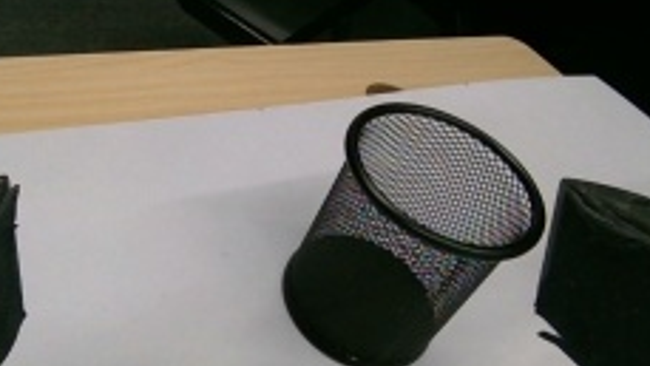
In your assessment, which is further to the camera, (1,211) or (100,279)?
(100,279)

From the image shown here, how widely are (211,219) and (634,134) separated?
1.400ft

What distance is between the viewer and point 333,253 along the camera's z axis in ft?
0.92

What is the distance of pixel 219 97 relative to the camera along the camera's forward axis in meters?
0.45

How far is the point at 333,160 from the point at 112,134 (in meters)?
0.14

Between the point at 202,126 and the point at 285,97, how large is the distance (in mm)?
106

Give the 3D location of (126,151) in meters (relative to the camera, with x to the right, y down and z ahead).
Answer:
(-0.117, -0.018, 0.351)

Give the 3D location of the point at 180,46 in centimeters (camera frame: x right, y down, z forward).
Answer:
(-39.1, -36.6, 163.3)

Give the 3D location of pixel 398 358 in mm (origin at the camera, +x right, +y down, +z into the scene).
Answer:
(35, 86, 305)

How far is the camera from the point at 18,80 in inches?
15.30

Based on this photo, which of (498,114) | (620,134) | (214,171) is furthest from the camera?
(620,134)

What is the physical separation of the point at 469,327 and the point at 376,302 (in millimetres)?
98

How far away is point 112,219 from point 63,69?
0.16 m

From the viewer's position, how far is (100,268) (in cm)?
28.8

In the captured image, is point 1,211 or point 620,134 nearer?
point 1,211

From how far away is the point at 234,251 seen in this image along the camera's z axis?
12.86 inches

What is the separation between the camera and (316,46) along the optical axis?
557 millimetres

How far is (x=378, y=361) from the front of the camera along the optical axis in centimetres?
30.3

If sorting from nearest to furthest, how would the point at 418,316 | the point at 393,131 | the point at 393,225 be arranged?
the point at 393,225, the point at 418,316, the point at 393,131

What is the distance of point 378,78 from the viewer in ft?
1.81

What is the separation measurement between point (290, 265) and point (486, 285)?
12.9cm

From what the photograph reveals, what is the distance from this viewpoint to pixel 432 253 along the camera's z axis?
0.25m

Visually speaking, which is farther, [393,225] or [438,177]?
[438,177]
